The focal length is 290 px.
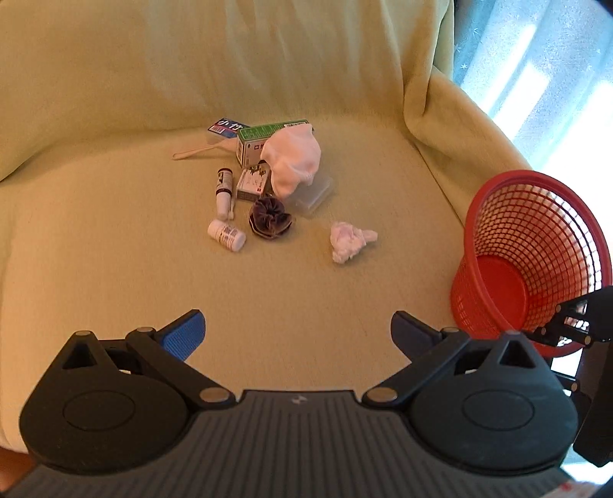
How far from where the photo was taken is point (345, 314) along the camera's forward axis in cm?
34.7

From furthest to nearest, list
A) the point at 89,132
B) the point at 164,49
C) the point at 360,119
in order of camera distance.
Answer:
1. the point at 360,119
2. the point at 89,132
3. the point at 164,49

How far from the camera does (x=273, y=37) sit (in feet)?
1.207

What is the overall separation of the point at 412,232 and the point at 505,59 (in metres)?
0.456

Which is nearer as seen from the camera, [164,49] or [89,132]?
[164,49]

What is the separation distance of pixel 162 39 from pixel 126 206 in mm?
268

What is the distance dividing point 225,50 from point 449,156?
0.450 m

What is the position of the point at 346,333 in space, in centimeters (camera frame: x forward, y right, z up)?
(33.4, 5.6, -10.9)

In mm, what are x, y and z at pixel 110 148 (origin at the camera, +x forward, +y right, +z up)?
(433, -365, 184)

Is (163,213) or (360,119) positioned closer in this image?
(163,213)

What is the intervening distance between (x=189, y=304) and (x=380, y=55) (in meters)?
0.530

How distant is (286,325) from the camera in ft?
1.096

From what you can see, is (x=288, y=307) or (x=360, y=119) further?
(x=360, y=119)

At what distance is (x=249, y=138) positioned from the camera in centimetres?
35.6

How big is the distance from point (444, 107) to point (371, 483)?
0.607 m

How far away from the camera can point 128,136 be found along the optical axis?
1.432 feet

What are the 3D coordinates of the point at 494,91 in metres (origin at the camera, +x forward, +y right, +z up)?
(0.454, 0.427, 0.338)

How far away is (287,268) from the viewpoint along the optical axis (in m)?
0.374

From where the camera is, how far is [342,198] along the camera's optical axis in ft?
1.456

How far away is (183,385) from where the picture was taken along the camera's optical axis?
0.204 ft

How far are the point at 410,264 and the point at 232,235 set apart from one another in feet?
0.836

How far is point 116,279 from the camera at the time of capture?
0.320m

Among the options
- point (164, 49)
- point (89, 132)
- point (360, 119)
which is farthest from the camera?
point (360, 119)
